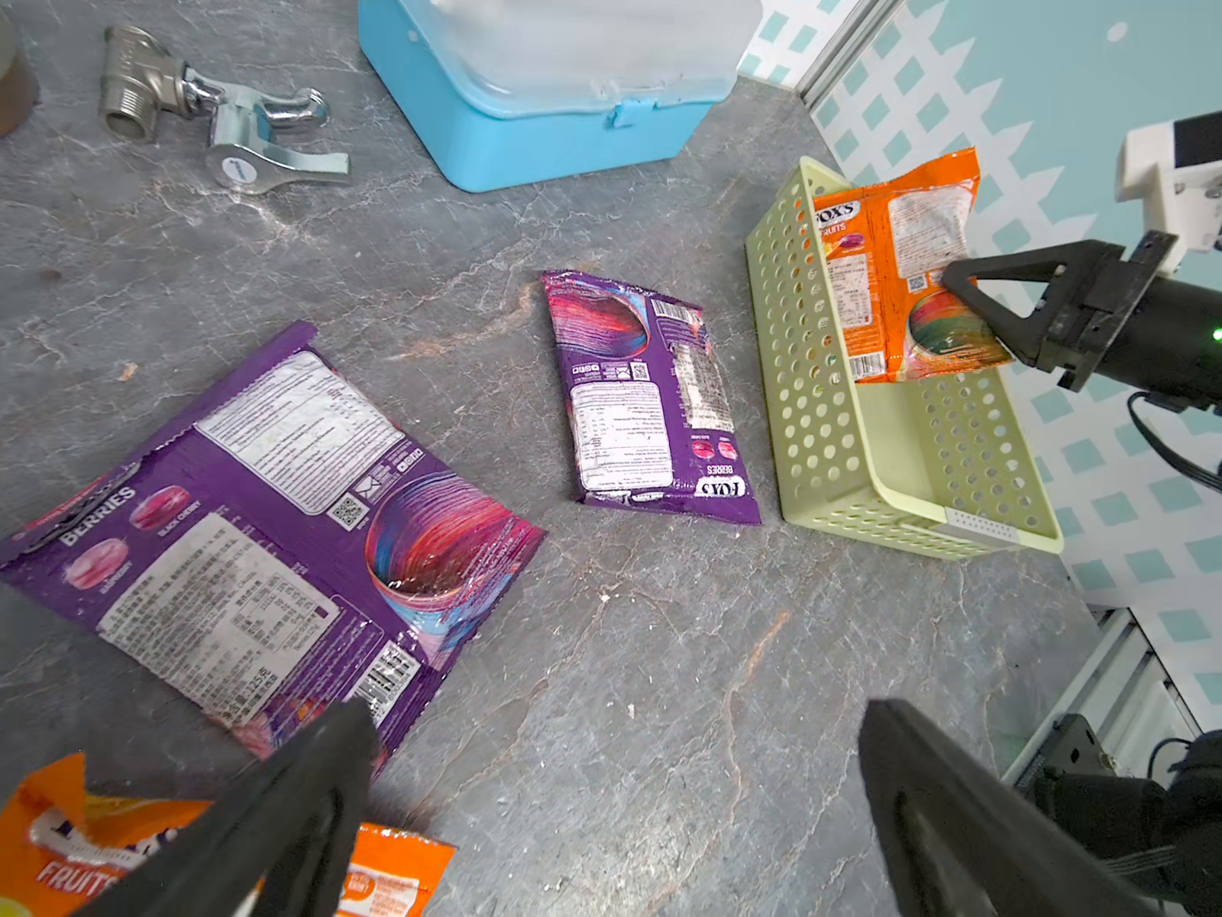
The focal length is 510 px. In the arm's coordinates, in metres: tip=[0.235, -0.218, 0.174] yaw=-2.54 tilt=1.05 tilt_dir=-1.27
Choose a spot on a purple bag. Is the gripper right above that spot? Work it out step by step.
Purple bag: at (266, 524)
Spot straight below the gripper: (440, 743)
Offset right in the image ≈ -0.084 m
Offset up in the image ≈ 0.071 m
Image right, in the arm's axes = (cos(yaw), sin(yaw)) = (cos(-2.54), sin(-2.54)) = (-0.824, -0.566)
Image up, in the arm's axes = (-sin(yaw), cos(yaw)) = (0.566, -0.824)
Move = offset right · image right + offset up · image up = -0.084 · (-0.824, -0.566) + 0.071 · (0.566, -0.824) = (0.109, -0.011) m
Goal = tip + move = (0.235, -0.218) + (0.109, -0.011) = (0.344, -0.229) m
Distance to move = √(0.109² + (-0.011)²) = 0.110 m
Lined up (within 0.02 m)? 0.110 ≥ 0.02, so no
